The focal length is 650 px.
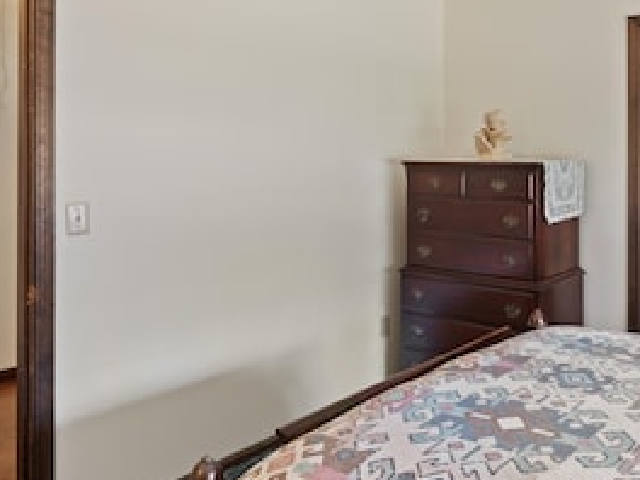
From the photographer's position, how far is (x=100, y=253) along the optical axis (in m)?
2.77

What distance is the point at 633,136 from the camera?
10.0 ft

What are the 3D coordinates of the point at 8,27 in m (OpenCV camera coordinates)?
(-1.85, -1.36, 4.51)

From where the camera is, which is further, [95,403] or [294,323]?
[294,323]

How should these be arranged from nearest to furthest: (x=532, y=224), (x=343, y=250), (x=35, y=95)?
(x=35, y=95) → (x=532, y=224) → (x=343, y=250)

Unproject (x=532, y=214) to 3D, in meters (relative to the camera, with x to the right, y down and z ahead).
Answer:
(1.03, -0.12, 3.03)

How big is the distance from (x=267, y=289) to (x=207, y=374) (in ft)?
1.45

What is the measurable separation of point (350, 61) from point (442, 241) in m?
1.09

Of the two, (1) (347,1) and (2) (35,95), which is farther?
(1) (347,1)

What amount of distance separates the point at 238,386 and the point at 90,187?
3.71ft

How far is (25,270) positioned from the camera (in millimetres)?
2633

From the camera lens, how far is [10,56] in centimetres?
452

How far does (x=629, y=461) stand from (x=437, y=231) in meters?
2.18

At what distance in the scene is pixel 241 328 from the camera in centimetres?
325

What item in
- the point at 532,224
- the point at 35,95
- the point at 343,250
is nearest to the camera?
the point at 35,95

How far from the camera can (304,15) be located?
3.26m

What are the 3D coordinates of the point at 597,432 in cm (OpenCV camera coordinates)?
(64, 45, 147)

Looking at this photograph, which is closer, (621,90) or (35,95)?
(35,95)

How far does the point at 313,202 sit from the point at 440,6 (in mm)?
1548

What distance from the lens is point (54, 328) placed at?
2.69 metres

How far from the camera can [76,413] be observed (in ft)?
9.15

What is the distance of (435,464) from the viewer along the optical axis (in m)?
1.42

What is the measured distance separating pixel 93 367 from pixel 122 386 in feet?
0.50
